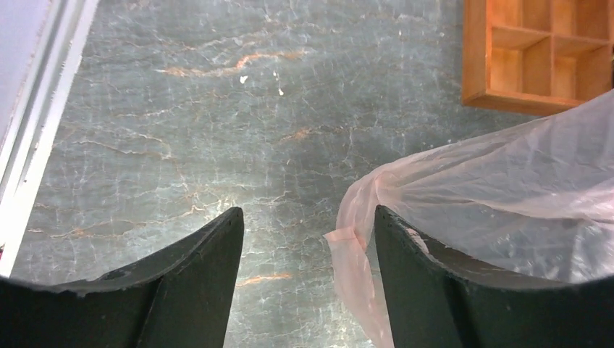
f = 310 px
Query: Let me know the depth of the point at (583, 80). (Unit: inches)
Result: 16.6 inches
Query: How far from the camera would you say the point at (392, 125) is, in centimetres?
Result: 39.5 centimetres
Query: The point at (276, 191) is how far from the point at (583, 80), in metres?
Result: 0.439 metres
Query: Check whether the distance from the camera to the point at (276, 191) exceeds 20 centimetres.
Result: yes
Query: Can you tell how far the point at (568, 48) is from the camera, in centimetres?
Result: 41.0 centimetres
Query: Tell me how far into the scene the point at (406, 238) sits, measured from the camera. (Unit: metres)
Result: 0.102 metres
